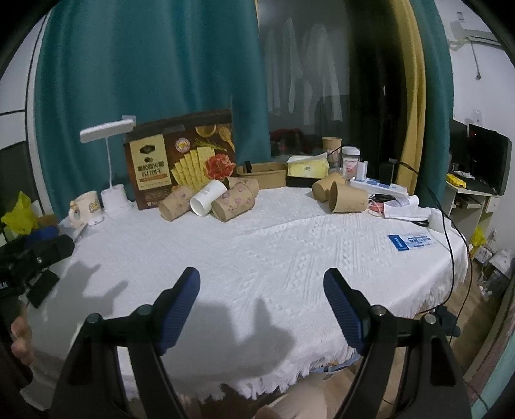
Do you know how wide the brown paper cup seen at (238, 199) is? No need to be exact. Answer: about 0.06 m
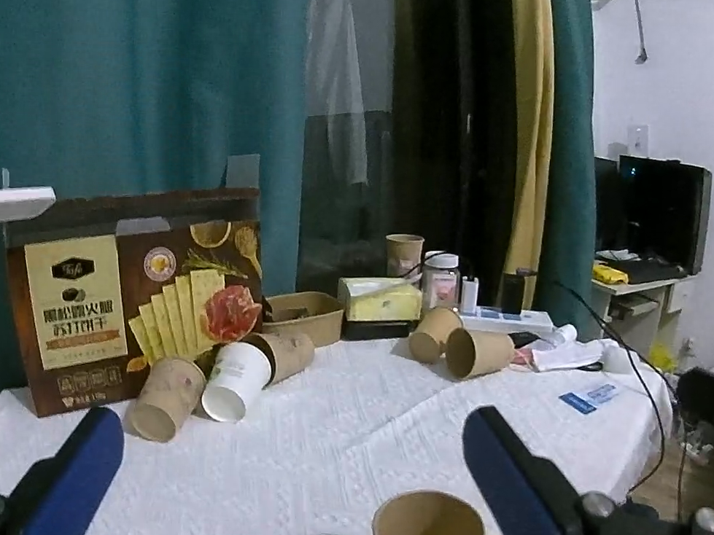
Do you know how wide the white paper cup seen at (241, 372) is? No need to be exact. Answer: about 0.06 m
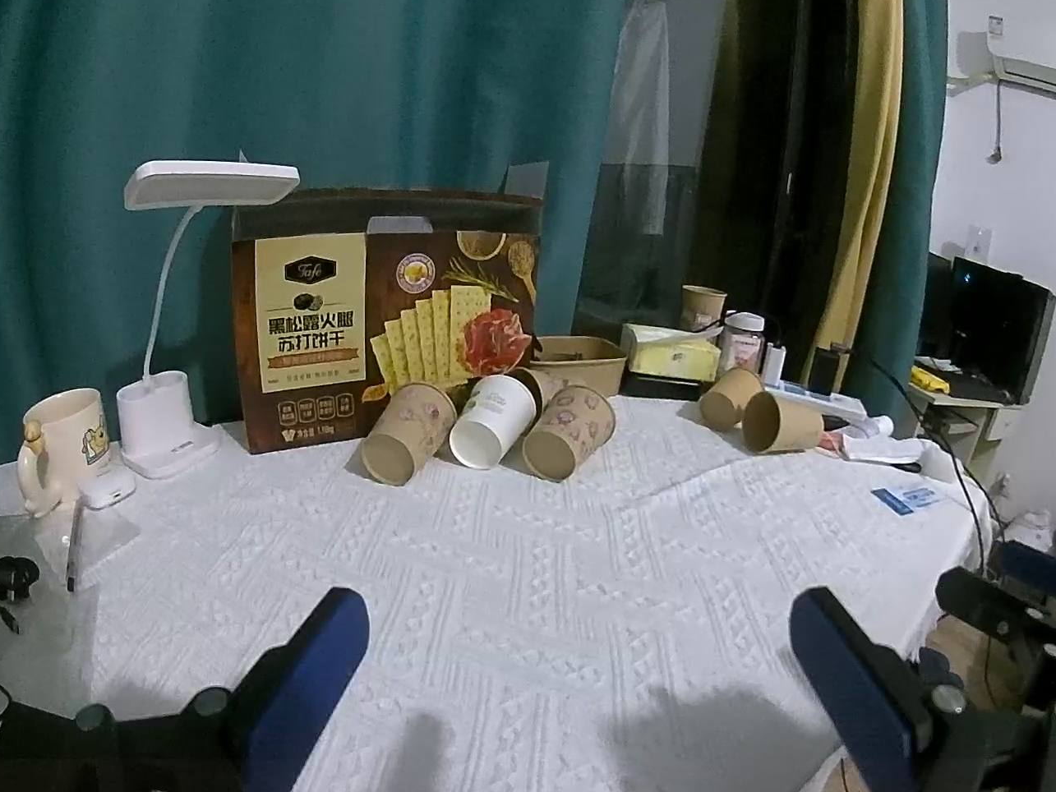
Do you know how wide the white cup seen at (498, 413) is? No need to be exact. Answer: about 0.06 m
